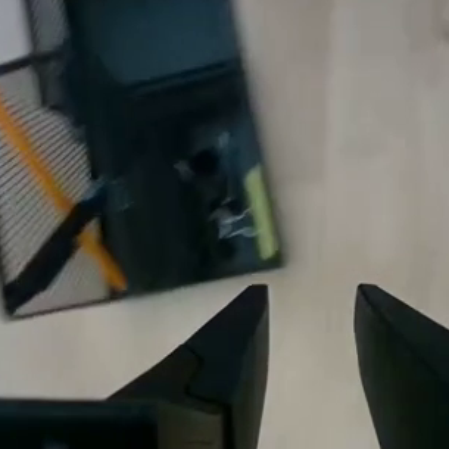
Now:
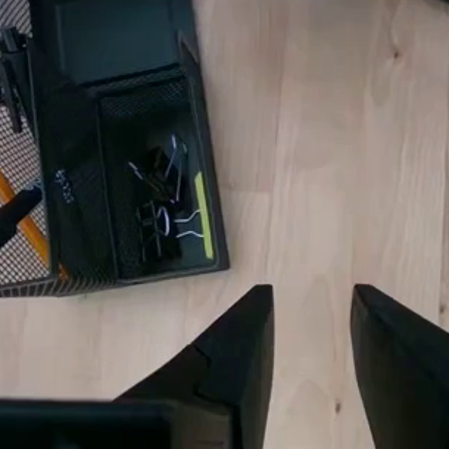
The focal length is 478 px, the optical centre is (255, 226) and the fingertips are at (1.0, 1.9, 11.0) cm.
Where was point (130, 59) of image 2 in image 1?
[173, 57]
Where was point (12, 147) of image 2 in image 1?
[65, 157]
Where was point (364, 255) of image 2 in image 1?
[422, 245]
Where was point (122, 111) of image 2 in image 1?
[167, 111]
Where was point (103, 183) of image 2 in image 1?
[153, 187]
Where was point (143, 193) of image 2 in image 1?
[192, 195]
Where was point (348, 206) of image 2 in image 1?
[405, 196]
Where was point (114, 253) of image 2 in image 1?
[168, 258]
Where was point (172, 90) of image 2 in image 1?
[218, 88]
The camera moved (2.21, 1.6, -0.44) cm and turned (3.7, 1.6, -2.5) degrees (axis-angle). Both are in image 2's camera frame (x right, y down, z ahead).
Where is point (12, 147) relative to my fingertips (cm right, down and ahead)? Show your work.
In image 1: (65, 157)
Lens distortion: small
Corrected for the turn = (65, 157) rotated by (-3.7, -1.6, 2.5) degrees = (53, 179)
Parallax in x = 53 - 12 = 41 px
Pixels from centre = 53 - 255 = -202 px
Depth = (focal length * move right - pixels from centre * move ahead) / parallax = (478 * 2.21 - (-202) * (-0.44)) / 41 = (1056.38 - 88.88) / 41 = 967.5 / 41 = 23.6 cm
Right of the camera ≈ -12.1 cm
Down from the camera ≈ -3.9 cm
Offset = (right, down, depth) - fingertips = (-12.1, -3.9, 23.6) - (1.0, 1.9, 11.0) = (-13.1, -5.8, 12.6) cm
If I closed now, would that point be between the fingertips? no
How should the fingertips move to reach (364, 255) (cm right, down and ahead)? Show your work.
In image 1: (422, 245)
Lens distortion: small
Corrected for the turn = (422, 245) rotated by (-3.7, -1.6, 2.5) degrees = (406, 283)
Parallax in x = 406 - 364 = 42 px
Pixels from centre = 406 - 255 = 151 px
Depth = (focal length * move right - pixels from centre * move ahead) / parallax = (478 * 2.21 - 151 * (-0.44)) / 42 = (1056.38 - (-66.44)) / 42 = 1122.82 / 42 = 26.7 cm
Right of the camera = (x - centre x) * depth / focal length = (364 - 255) * 26.7 / 478 = 6.1 cm
Down from the camera = (y - centre y) * depth / focal length = (255 - 226) * 26.7 / 478 = 1.6 cm
Offset = (right, down, depth) - fingertips = (6.1, 1.6, 26.7) - (1.0, 1.9, 11.0) = (5.1, -0.3, 15.7) cm
If I closed now, would that point be between the fingertips? no
